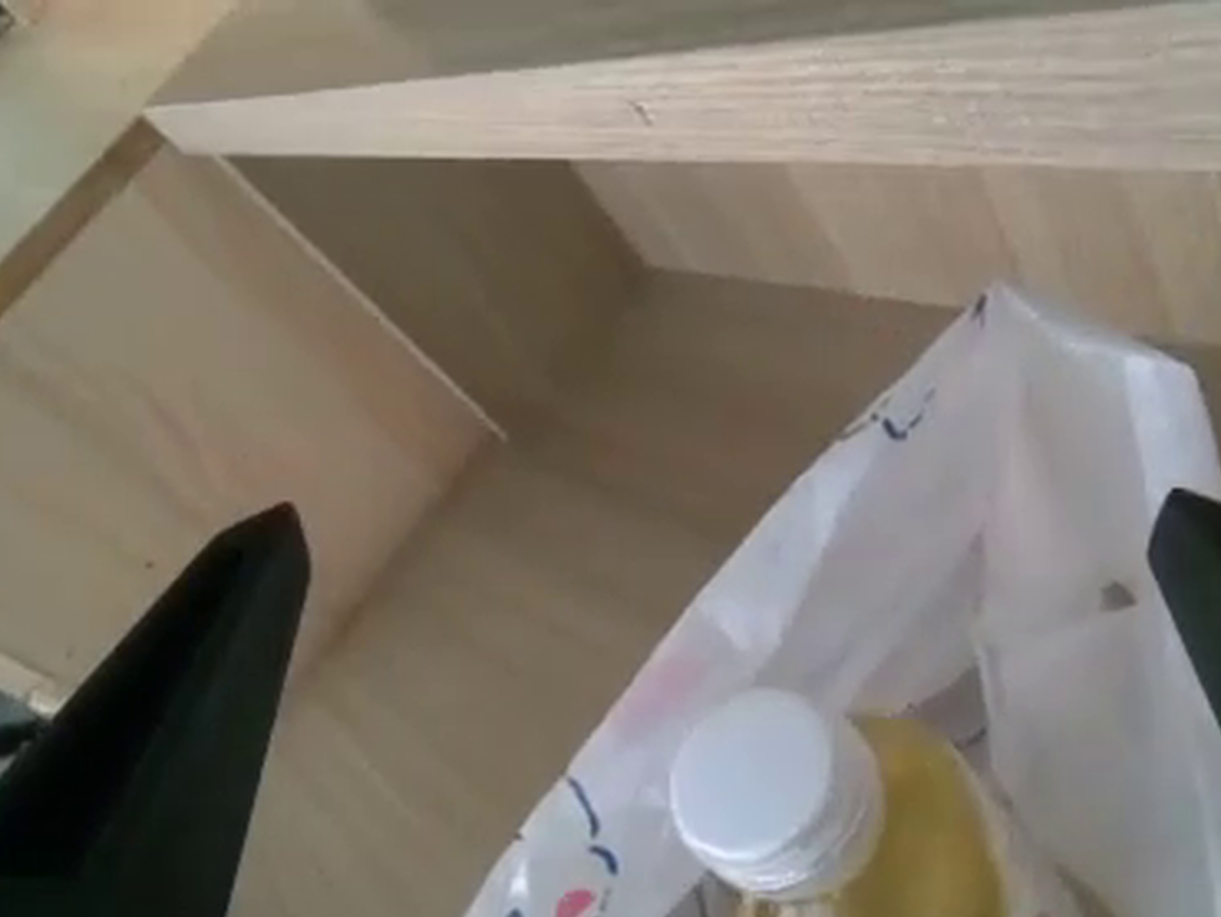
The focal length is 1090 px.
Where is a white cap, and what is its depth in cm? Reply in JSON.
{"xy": [780, 796], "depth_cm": 20.5}
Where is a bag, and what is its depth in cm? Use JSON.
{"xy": [932, 592], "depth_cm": 28.8}
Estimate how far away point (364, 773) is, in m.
0.56
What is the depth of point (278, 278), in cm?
57.4
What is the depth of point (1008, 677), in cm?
31.7
